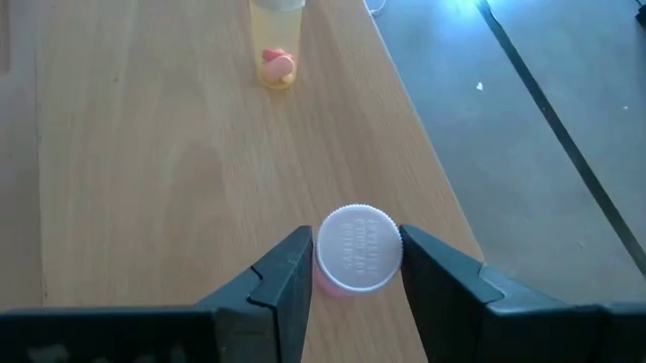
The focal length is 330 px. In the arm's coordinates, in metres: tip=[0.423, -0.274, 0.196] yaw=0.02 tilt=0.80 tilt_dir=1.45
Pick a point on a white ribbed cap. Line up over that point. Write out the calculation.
White ribbed cap: at (355, 253)
Spot straight below the gripper: (362, 238)
Error right in the picture ≈ -0.005 m
Error up in the picture ≈ -0.008 m
Picture right, in the arm's axes = (cos(yaw), sin(yaw)) = (cos(0.02), sin(0.02)) = (1.000, 0.020)
Picture up, in the arm's axes = (-sin(yaw), cos(yaw)) = (-0.020, 1.000)
Move = error right × picture right + error up × picture up = -0.005 × (1.000, 0.020) + (-0.008) × (-0.020, 1.000) = (-0.005, -0.008) m
Goal = tip + move = (0.423, -0.274) + (-0.005, -0.008) = (0.418, -0.282) m
Length of the move = √((-0.005)² + (-0.008)²) = 0.009 m
Lined up before the move (within 0.02 m)? 0.009 < 0.02, so yes
